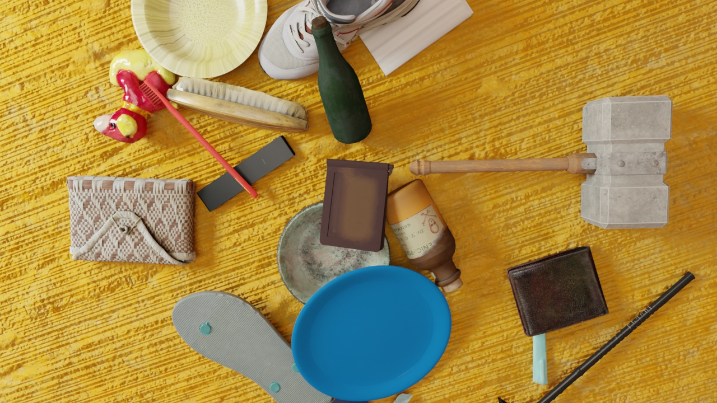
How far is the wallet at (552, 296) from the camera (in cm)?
71.1
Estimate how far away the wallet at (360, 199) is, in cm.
67.5
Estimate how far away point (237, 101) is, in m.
0.68
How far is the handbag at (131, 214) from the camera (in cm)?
73.6
